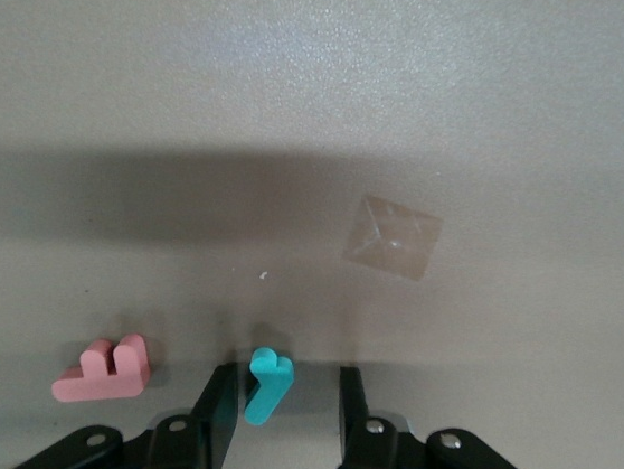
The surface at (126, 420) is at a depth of 16 cm.
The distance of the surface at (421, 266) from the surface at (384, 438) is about 6 cm.
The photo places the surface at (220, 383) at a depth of 14 cm.
